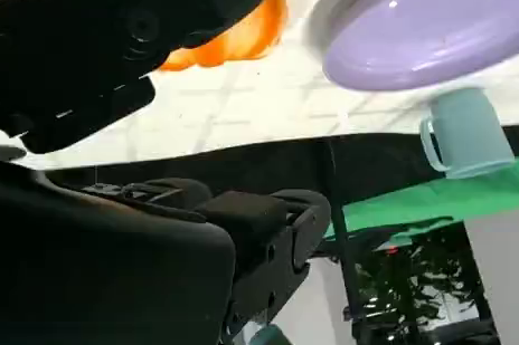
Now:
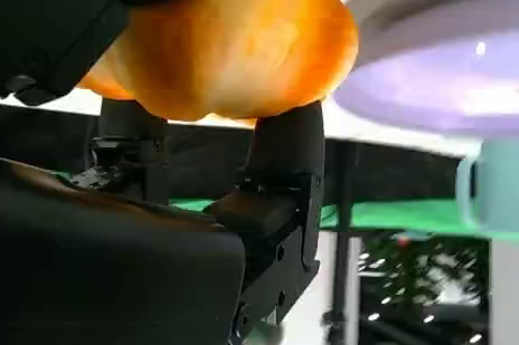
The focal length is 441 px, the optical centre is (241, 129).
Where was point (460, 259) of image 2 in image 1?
[447, 273]
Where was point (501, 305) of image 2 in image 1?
[497, 298]
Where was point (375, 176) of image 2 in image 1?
[354, 179]
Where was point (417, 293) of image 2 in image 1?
[418, 315]
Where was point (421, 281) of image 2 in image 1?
[418, 301]
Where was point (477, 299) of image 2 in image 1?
[474, 307]
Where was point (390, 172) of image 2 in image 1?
[366, 172]
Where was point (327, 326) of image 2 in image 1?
[348, 322]
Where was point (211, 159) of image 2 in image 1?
[211, 193]
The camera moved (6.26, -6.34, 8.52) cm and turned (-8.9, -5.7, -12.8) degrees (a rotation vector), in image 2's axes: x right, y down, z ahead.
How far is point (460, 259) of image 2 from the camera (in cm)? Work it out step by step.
Same point in image 1: (447, 273)
Lens distortion: small
With the camera's turn undone = (447, 273) rotated by (8.9, 5.7, 12.8) degrees = (461, 252)
Parallax in y = 252 − 259 = -7 px, too small to triangulate
Depth by eye ≈ 407.9 cm
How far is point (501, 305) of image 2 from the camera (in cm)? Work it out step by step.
Same point in image 1: (497, 298)
Lens distortion: small
With the camera's turn undone = (497, 298) rotated by (8.9, 5.7, 12.8) degrees = (505, 288)
Parallax in y = 288 − 305 = -17 px
Pixels from centre = 288 − 129 = 159 px
Depth = (focal length × move down − pixels from centre × move ahead) / parallax = (441 × (-6.34) − 159 × 8.52) / (-17) = (-2795.94 − 1354.68) / (-17) = -4150.62 / (-17) = 244.2 cm
